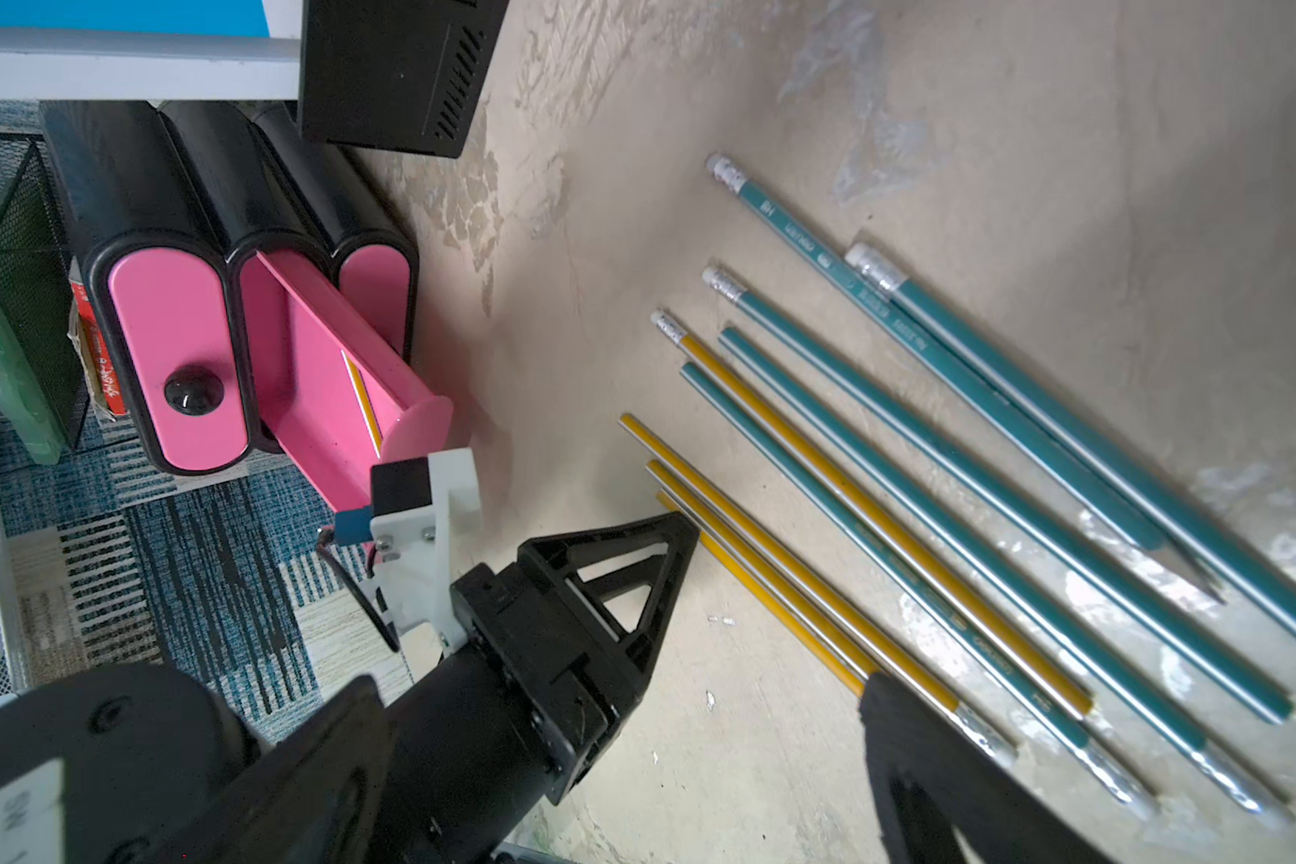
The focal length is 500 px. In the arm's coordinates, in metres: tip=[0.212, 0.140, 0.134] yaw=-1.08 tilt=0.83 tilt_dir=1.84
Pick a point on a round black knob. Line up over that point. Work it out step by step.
Round black knob: at (190, 389)
Where the gripper would land: (875, 514)
Gap right in the picture ≈ -0.373 m
Gap up in the picture ≈ 0.001 m
Picture right, in the arm's axes = (cos(yaw), sin(yaw)) = (cos(-1.08), sin(-1.08)) = (0.471, -0.882)
Picture up, in the arm's axes = (-sin(yaw), cos(yaw)) = (0.882, 0.471)
Move = gap right × picture right + gap up × picture up = -0.373 × (0.471, -0.882) + 0.001 × (0.882, 0.471) = (-0.175, 0.329) m
Goal = tip + move = (0.212, 0.140) + (-0.175, 0.329) = (0.037, 0.469) m
Distance to move = √((-0.175)² + 0.329²) = 0.373 m
Lined up to begin with (within 0.02 m)? 0.373 ≥ 0.02, so no
